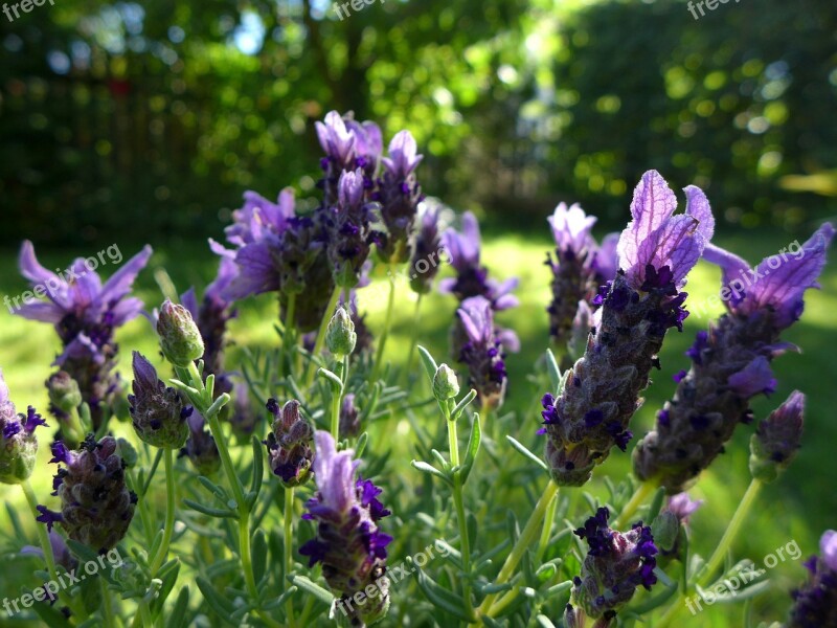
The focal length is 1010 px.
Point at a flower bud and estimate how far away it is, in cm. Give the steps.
Position in the image: (91, 494)
Edges: (85, 440), (99, 552)
Apparent span = √((99 − 85)² + (552 − 440)²) = 113 px
Physical span ≈ 2.2 cm
Distance from the camera = focal length × physical span / apparent span = 1010 × 2.2 / 113 = 19.7 cm
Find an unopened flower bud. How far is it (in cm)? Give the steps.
Position in the image: (157, 408)
Edges: (134, 352), (175, 448)
Apparent span = √((175 − 134)² + (448 − 352)²) = 104 px
Physical span ≈ 2.0 cm
Distance from the camera = focal length × physical span / apparent span = 1010 × 2.0 / 104 = 19.4 cm
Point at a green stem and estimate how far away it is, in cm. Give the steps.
Position in the image: (459, 508)
Edges: (449, 405), (472, 614)
Apparent span = √((472 − 449)² + (614 − 405)²) = 210 px
Physical span ≈ 4.1 cm
Distance from the camera = focal length × physical span / apparent span = 1010 × 4.1 / 210 = 19.7 cm
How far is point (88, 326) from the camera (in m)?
0.253
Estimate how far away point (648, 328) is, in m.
0.182
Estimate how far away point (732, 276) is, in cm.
20.5
